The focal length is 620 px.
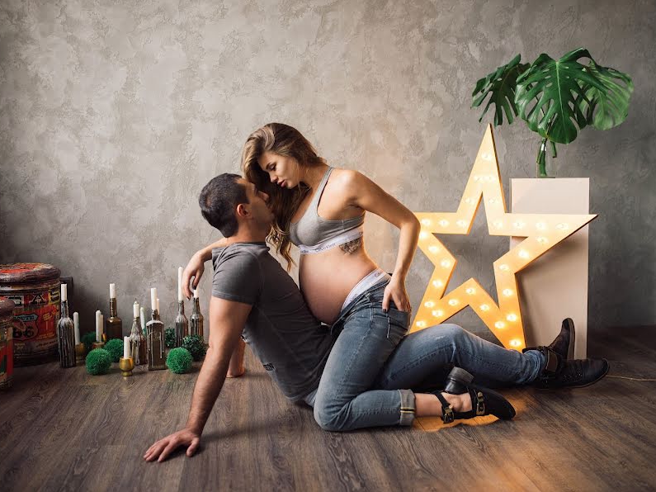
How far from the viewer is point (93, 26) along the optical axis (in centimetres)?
313

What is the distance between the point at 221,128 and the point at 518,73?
1.53 metres

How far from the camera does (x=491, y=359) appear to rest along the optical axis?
233 centimetres

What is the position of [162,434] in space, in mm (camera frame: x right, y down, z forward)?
(-574, 652, 2140)

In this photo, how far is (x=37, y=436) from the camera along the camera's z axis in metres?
2.12

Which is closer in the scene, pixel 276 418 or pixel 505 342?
pixel 276 418

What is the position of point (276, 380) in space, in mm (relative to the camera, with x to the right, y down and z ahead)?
(-191, 503, 2312)

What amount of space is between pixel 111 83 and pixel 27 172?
2.07ft

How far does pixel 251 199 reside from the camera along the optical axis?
2.17 m

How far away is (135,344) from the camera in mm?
2897

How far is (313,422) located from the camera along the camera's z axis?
7.35ft

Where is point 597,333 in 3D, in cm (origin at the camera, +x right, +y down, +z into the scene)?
(151, 49, 350)

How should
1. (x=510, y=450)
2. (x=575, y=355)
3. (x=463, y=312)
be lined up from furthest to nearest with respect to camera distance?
1. (x=463, y=312)
2. (x=575, y=355)
3. (x=510, y=450)

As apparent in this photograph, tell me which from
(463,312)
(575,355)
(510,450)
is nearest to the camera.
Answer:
(510,450)

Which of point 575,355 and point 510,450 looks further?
point 575,355

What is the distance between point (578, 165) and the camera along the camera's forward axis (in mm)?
3507

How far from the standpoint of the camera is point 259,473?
1851 millimetres

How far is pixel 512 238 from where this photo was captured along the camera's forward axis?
3.09 metres

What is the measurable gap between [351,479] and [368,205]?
970mm

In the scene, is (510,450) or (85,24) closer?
(510,450)

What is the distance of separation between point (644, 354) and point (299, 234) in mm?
1879

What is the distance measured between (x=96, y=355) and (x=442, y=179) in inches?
78.5

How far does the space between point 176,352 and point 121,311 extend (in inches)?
28.2
